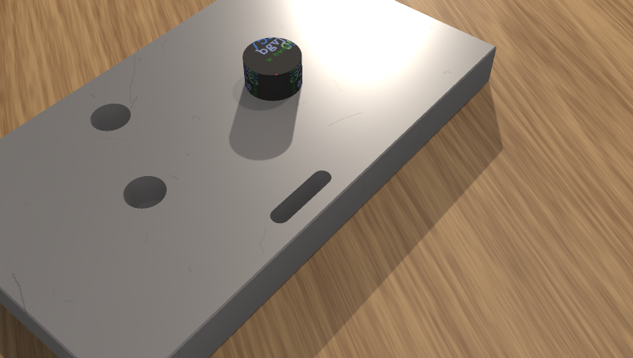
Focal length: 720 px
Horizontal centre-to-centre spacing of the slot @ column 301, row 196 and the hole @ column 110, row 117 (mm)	75
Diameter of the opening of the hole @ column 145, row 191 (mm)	13
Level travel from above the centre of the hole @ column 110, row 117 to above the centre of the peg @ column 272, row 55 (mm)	58
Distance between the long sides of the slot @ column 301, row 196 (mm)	6
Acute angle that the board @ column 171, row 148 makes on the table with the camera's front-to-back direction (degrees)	40
